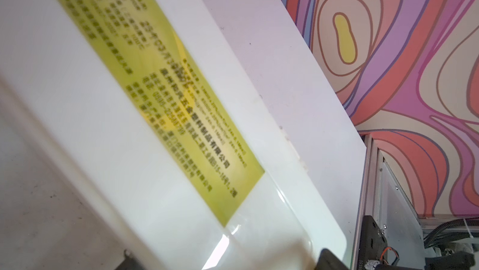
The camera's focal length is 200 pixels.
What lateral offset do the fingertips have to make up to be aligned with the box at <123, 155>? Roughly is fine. Left 3 centimetres
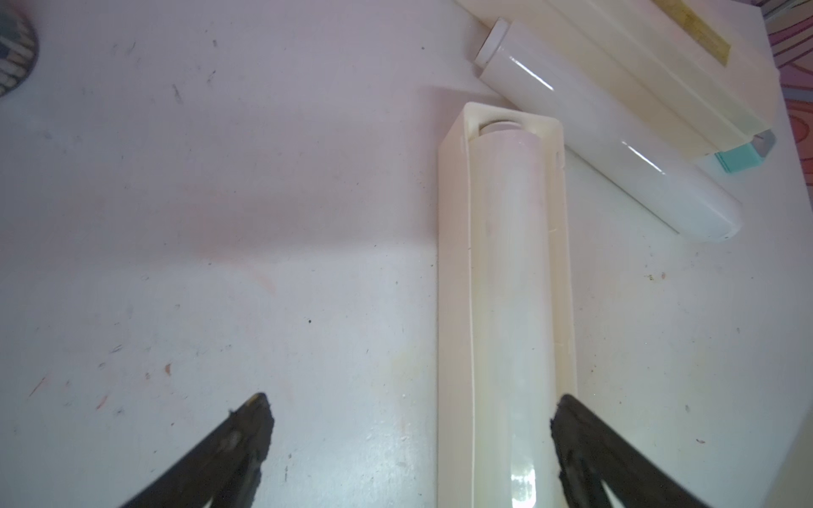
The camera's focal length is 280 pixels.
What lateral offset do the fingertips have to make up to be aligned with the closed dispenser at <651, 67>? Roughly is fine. Right 24 centimetres
